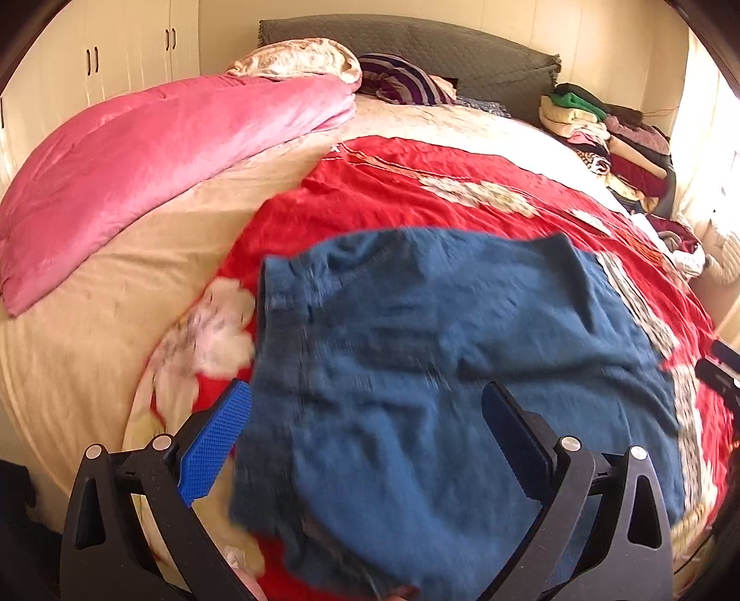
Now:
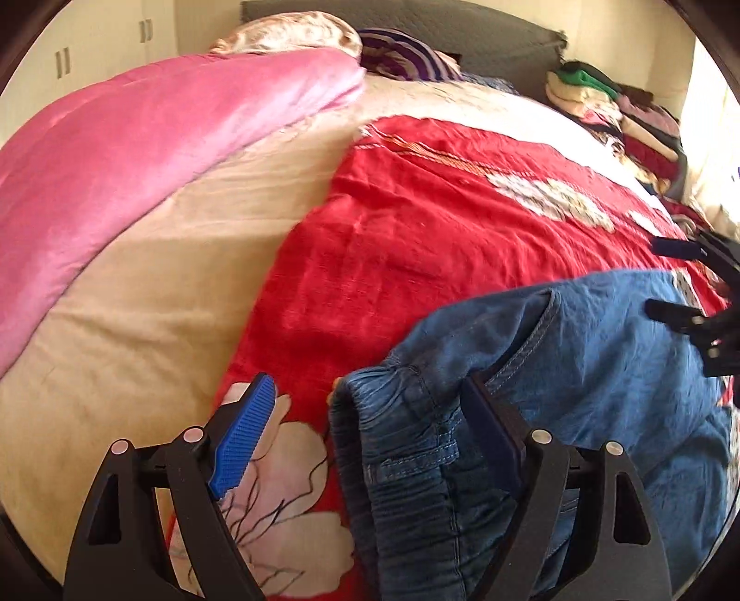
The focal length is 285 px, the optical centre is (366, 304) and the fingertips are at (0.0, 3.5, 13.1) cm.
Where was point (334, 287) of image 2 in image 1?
[279, 229]
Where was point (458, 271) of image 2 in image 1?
[355, 225]
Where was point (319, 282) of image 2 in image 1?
[272, 227]
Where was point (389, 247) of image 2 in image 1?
[313, 211]
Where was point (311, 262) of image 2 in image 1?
[269, 218]
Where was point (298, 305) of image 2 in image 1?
[259, 238]
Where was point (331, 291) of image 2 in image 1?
[278, 232]
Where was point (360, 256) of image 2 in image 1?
[296, 215]
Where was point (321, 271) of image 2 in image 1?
[273, 222]
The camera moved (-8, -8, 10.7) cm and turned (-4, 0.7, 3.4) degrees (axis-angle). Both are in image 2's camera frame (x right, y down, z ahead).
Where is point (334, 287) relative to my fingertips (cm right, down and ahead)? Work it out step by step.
Match in image 1: (279, 229)
Lens distortion: too large to triangulate
Depth by eye ~ 16.3 cm
Right of the camera = (x - centre x) * depth / focal length = (334 - 366) * 16.3 / 285 = -1.8 cm
Down from the camera = (y - centre y) * depth / focal length = (287 - 304) * 16.3 / 285 = -1.0 cm
Offset = (right, down, depth) - fingertips = (-1.8, -1.0, 16.3) - (0.0, 3.5, 13.1) = (-1.8, -4.5, 3.2) cm
If I closed now, would that point be between the fingertips? no
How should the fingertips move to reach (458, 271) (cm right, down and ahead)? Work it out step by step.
Match in image 1: (355, 225)
Lens distortion: small
With the camera's turn undone = (355, 225) rotated by (4, -0.7, -3.4) degrees = (346, 204)
Disparity in x = 346 - 458 = -112 px
Pixels from centre = 346 - 366 = -20 px
Depth = (focal length * move right - pixels from centre * move ahead) / disparity = (285 * (-8) - (-20) * 10.7) / (-112) = (-2280 - (-214)) / (-112) = -2066 / (-112) = 18.4 cm
Right of the camera ~ 6.2 cm
Down from the camera ~ -2.3 cm
Offset = (right, down, depth) - fingertips = (6.2, -2.3, 18.4) - (0.0, 3.5, 13.1) = (6.2, -5.8, 5.3) cm
If I closed now, would that point be between the fingertips? no
